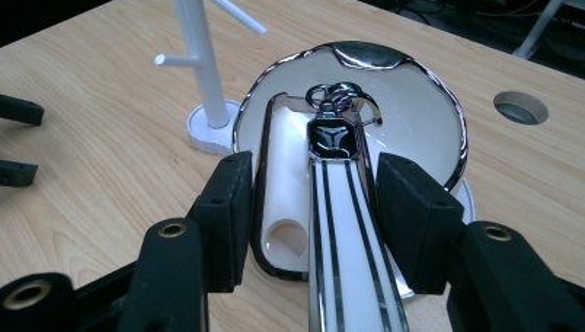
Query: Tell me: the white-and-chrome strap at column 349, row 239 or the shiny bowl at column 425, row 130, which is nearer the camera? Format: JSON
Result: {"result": "white-and-chrome strap"}
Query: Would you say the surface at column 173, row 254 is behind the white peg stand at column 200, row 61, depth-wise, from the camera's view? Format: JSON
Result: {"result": false}
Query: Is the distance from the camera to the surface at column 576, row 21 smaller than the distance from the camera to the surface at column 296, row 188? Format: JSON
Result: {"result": false}
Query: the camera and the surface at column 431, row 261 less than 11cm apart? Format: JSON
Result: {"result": true}
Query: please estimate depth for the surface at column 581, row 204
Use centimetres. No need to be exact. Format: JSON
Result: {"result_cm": 25}
